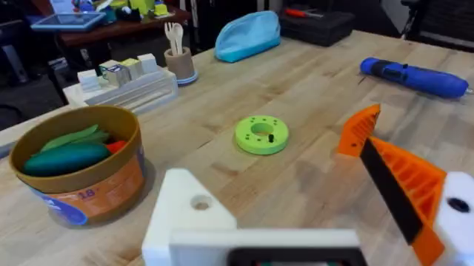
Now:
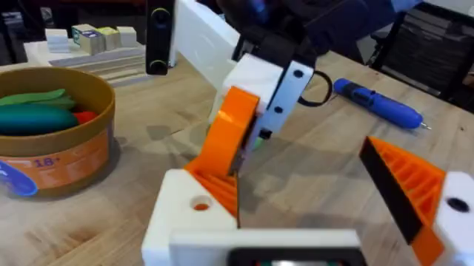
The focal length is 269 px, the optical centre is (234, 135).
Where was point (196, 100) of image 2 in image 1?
[220, 110]
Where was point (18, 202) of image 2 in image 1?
[74, 230]
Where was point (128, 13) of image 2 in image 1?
[154, 36]
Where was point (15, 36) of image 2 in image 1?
[64, 79]
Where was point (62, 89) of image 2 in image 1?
[95, 124]
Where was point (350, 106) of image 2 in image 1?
[382, 85]
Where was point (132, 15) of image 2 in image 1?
[158, 38]
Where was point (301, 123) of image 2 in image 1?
[329, 113]
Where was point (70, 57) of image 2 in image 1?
[102, 93]
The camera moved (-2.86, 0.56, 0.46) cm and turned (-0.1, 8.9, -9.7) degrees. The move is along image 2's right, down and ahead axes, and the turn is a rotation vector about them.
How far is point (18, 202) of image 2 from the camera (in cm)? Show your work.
In image 1: (74, 230)
Lens distortion: small
With the camera's turn undone = (74, 230) rotated by (0.1, -8.9, 9.7) degrees = (-5, 205)
Shift in x = -5 - 18 = -23 px
Pixels from centre = -5 - 234 = -239 px
Depth = (focal length × move right - pixels from centre × move ahead) / shift = (269 × (-2.86) - (-239) × 0.46) / (-23) = (-769.34 - (-109.94)) / (-23) = -659.4 / (-23) = 28.7 cm
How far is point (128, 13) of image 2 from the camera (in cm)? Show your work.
In image 1: (154, 36)
Lens distortion: small
With the camera's turn undone = (154, 36) rotated by (0.1, -8.9, 9.7) degrees = (126, 13)
Shift in x = 126 - 128 = -2 px, too small to triangulate
Estimated depth ≈ 328.3 cm
